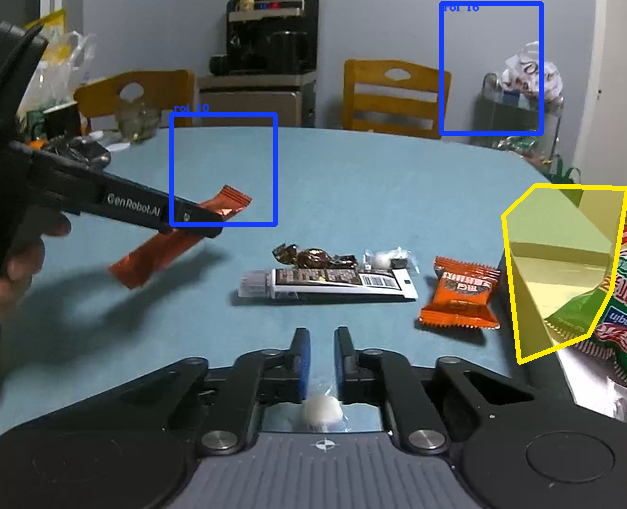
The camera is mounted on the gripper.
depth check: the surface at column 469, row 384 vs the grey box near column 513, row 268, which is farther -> the grey box near column 513, row 268
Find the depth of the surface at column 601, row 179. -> 1.506 metres
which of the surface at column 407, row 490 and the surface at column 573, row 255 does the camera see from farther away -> the surface at column 573, row 255
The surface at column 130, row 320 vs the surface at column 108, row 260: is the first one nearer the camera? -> yes
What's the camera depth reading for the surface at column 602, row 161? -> 1.447 metres
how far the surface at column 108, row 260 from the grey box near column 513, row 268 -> 0.370 metres
